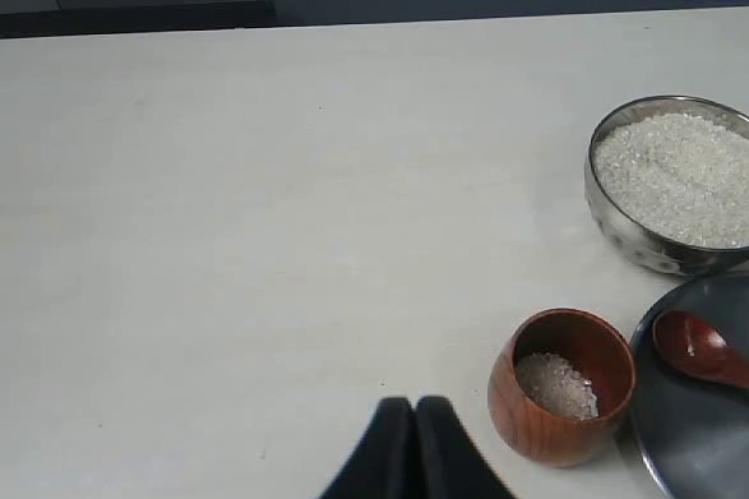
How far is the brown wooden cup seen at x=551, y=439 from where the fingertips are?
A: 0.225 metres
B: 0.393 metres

A: 0.225 metres

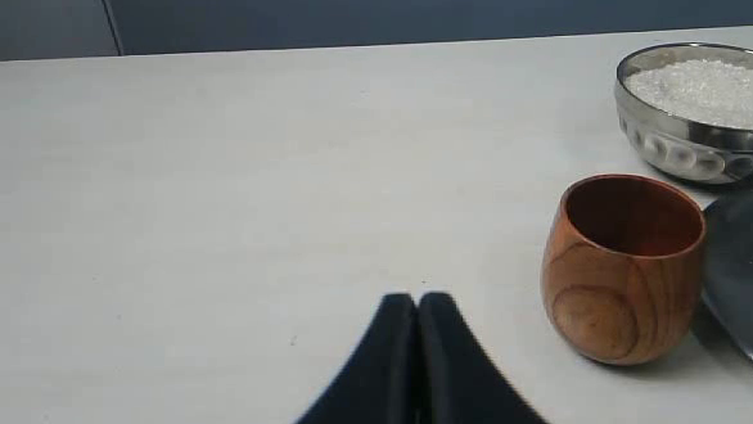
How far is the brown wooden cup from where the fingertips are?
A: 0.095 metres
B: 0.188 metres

B: 0.188 metres

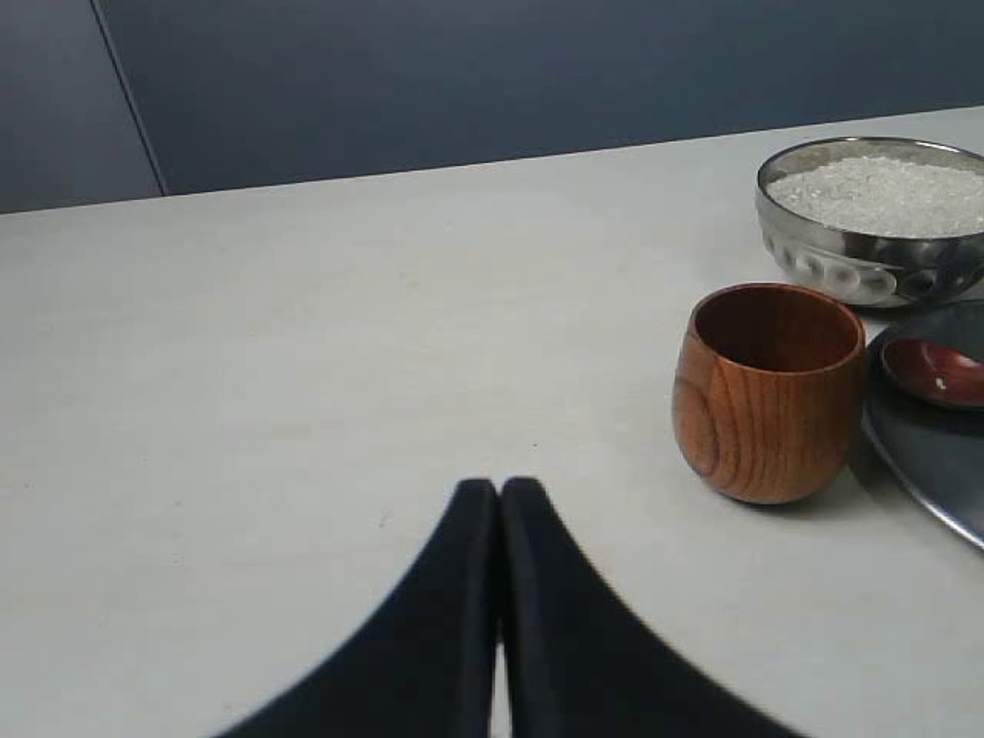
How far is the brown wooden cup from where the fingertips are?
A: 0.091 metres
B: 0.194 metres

B: 0.194 metres

